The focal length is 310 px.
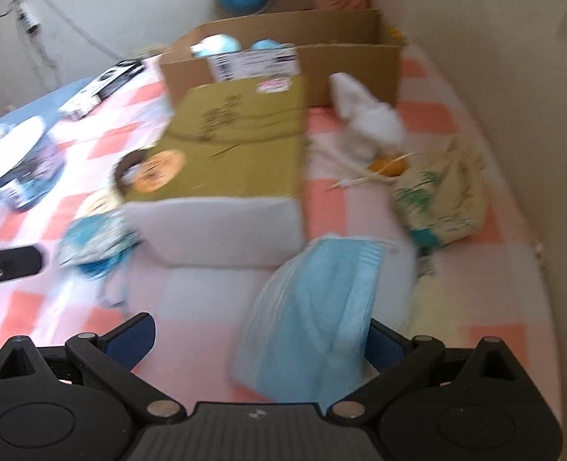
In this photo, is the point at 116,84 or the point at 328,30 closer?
the point at 328,30

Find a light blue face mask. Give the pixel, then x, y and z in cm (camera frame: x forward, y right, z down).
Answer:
(310,314), at (11.6, 1.1, 3.2)

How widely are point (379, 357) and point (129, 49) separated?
5.189 ft

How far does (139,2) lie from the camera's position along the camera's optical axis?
977mm

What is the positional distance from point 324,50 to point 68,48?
159.3 cm

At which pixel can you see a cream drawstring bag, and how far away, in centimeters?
(445,192), 17.7 centimeters

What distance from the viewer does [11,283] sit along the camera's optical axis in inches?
8.11

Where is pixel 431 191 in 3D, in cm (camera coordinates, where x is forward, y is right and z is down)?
(18.0, 9.3, -2.5)

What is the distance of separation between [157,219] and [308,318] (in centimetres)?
9.5

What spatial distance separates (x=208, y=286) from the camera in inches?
7.21

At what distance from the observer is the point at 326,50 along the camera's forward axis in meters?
0.230

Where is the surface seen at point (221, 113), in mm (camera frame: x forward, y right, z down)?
(188, -38, -75)

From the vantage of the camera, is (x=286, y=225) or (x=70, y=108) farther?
(x=70, y=108)

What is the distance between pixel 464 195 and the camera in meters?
0.169

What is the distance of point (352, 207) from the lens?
0.675 ft

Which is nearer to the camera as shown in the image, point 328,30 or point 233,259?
point 233,259

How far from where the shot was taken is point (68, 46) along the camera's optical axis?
1.089m

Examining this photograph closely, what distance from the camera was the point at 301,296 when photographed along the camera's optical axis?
121 mm

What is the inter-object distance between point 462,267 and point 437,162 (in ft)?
0.228
